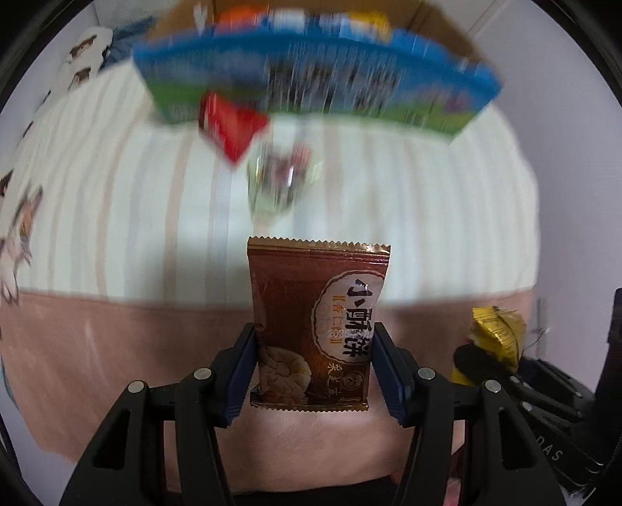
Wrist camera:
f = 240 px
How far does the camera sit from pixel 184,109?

16.4 centimetres

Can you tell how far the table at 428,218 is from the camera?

20.9 centimetres

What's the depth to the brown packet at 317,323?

10.1 centimetres

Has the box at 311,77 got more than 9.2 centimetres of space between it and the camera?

yep

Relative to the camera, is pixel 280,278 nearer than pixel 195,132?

yep

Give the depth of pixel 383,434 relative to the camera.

19.5 centimetres

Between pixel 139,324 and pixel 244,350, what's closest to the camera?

pixel 244,350

